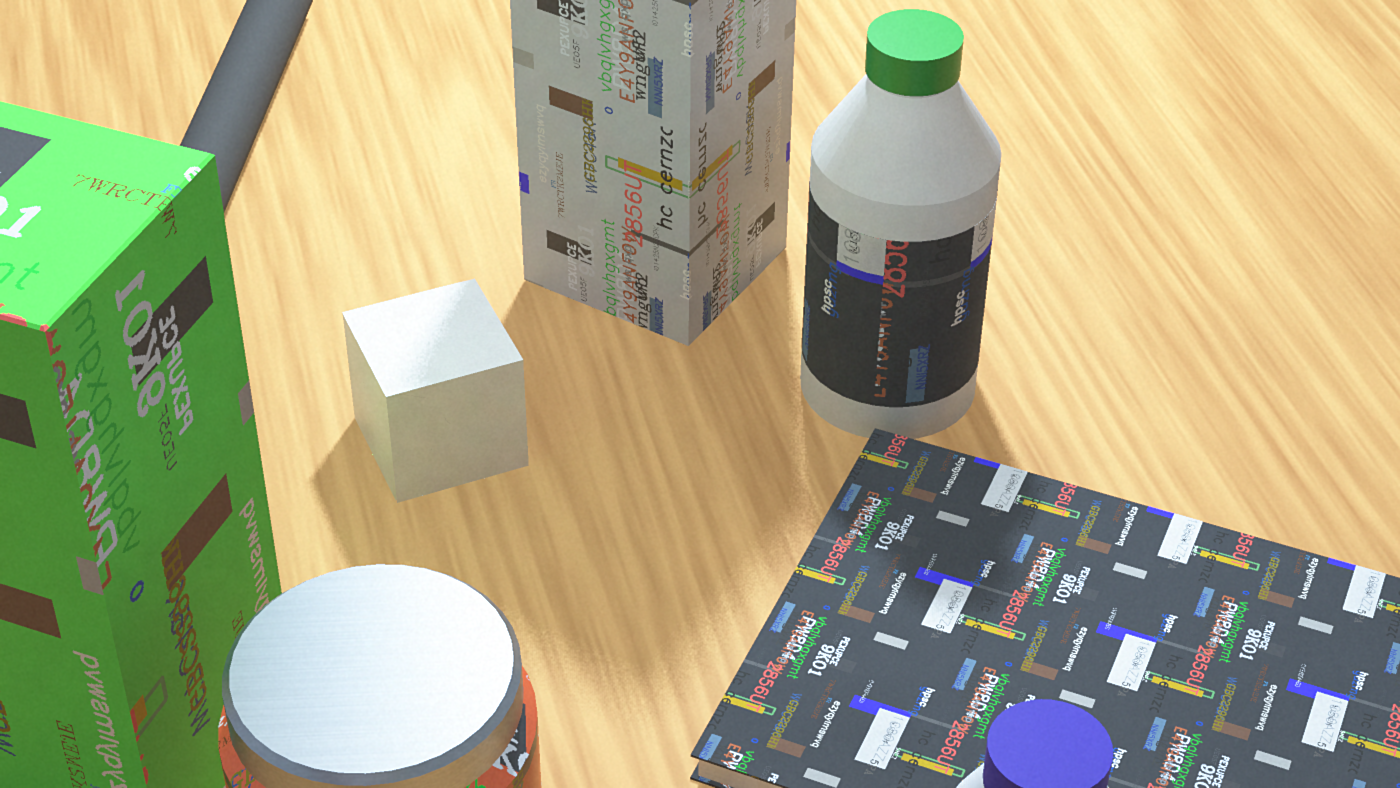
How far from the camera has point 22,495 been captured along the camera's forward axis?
1.843ft

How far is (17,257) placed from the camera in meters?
0.540

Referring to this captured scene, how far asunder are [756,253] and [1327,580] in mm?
240

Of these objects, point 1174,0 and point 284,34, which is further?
point 1174,0

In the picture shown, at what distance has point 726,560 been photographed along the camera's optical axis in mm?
753

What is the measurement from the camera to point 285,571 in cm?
74.8

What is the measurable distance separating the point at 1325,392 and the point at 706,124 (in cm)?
23.6

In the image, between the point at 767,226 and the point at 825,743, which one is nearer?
the point at 825,743

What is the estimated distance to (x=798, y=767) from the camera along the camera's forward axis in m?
0.674

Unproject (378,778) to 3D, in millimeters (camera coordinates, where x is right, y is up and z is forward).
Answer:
(-73, -88, 537)

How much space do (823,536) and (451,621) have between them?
20.0 cm

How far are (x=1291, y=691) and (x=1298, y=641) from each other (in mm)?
21

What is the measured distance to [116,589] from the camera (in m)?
0.580

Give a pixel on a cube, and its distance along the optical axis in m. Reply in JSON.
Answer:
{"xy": [437, 389], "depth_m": 0.749}

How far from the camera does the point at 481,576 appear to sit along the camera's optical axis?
29.40 inches

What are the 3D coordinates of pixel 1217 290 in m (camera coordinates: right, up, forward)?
(0.190, 0.038, 0.861)

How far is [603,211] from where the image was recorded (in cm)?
81.8

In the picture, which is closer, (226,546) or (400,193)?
(226,546)
